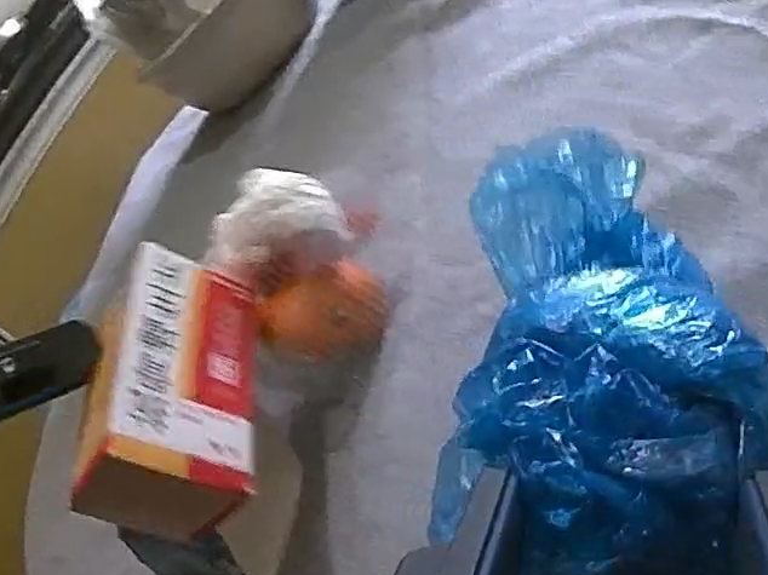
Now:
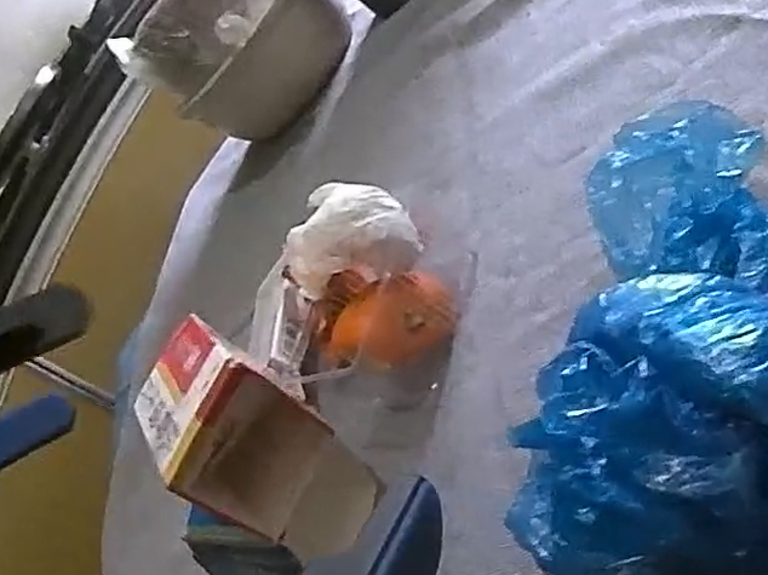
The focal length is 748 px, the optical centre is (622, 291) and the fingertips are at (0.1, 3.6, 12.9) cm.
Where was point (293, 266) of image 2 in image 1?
[220, 253]
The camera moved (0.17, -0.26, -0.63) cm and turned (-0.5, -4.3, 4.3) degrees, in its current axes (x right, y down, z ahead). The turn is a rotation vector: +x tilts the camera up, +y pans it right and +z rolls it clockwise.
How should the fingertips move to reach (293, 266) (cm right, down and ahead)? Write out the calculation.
Same point in image 1: (220, 253)
Lens distortion: too large to triangulate
Estimated depth ≈ 26.7 cm
Right of the camera ≈ -12.6 cm
Down from the camera ≈ -0.9 cm
From the fingertips = (right, down, depth) - fingertips = (-12.6, -0.9, 26.7) - (0.1, 3.6, 12.9) = (-12.7, -4.5, 13.8) cm
Between the fingers? no
